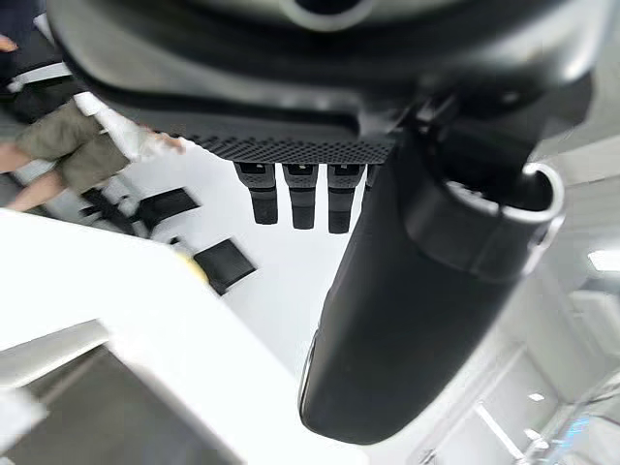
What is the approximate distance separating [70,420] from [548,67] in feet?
1.20

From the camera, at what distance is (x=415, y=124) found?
4.8cm

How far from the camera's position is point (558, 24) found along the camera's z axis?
0.04 metres

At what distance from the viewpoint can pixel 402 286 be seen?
0.169ft

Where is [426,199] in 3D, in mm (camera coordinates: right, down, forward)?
(16, -7, 45)

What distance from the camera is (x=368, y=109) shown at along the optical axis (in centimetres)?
4.6

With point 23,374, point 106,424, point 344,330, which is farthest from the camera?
point 106,424

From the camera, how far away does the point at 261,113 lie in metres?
0.05

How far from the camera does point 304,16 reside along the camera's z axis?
0.119 ft

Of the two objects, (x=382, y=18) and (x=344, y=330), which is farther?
(x=344, y=330)

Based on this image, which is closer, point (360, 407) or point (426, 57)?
point (426, 57)

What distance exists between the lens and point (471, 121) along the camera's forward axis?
0.04 m

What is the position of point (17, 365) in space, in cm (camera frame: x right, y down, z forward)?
(-18.5, 7.2, 17.1)

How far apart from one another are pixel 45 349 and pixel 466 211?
0.28 metres

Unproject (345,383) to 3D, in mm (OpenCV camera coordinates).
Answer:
(5, 32, 69)

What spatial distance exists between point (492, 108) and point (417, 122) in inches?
0.43

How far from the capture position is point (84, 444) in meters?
0.25

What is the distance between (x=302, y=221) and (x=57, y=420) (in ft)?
0.89

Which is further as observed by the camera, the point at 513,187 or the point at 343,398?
the point at 343,398

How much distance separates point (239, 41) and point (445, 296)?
0.164 feet

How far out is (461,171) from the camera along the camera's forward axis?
0.05 metres

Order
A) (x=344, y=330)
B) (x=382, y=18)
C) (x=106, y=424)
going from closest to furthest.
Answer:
(x=382, y=18)
(x=344, y=330)
(x=106, y=424)
